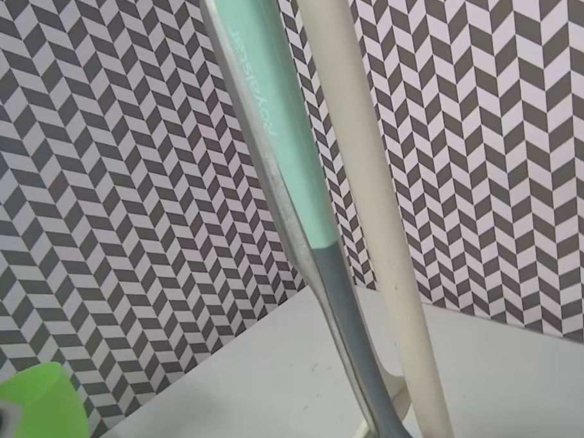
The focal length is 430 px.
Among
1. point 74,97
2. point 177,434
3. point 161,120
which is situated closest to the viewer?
point 177,434

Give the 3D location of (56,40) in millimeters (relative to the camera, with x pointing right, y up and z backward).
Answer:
(-300, 214, -599)

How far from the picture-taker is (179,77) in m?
0.706

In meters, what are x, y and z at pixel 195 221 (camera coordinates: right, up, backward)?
(-0.157, -0.007, -0.745)

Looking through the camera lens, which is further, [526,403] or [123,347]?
[123,347]

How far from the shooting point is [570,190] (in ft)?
1.336

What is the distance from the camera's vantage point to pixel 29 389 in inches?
19.59

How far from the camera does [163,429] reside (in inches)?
22.09

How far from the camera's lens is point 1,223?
1.908 ft

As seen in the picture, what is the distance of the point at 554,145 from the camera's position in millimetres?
403

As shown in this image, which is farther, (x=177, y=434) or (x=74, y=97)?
(x=74, y=97)

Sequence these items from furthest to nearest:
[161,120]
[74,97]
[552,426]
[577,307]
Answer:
1. [161,120]
2. [74,97]
3. [577,307]
4. [552,426]

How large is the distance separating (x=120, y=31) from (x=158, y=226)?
26.8cm

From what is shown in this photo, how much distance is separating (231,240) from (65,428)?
0.400 meters

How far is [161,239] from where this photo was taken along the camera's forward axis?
0.712 meters

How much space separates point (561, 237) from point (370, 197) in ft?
1.146

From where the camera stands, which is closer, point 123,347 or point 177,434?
point 177,434

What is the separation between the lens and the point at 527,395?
1.412ft

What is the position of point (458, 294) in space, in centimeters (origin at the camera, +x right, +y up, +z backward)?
(23.1, -9.7, -56.8)

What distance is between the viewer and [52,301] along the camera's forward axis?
2.047 ft

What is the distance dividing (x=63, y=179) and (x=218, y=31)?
535mm

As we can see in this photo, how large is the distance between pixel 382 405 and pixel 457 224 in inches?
14.49

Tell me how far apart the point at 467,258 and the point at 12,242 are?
1.925 feet
